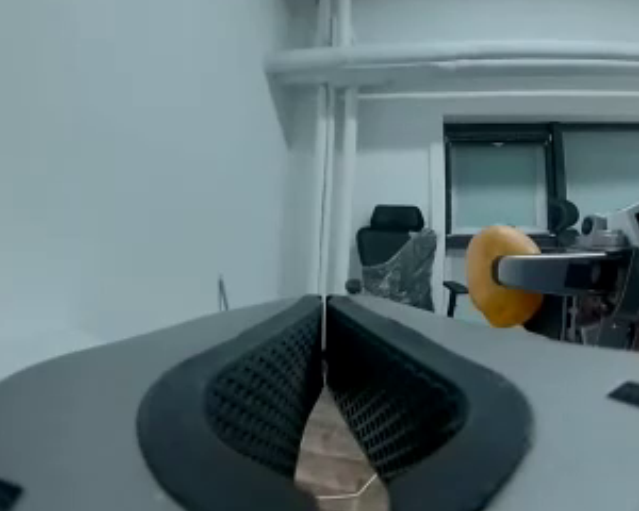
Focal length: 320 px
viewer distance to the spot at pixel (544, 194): 2286 millimetres
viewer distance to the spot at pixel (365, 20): 1874 millimetres
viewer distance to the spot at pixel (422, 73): 1705 millimetres
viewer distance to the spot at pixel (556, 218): 1719 millimetres
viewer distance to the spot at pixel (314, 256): 2143 millimetres
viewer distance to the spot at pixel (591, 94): 1782 millimetres
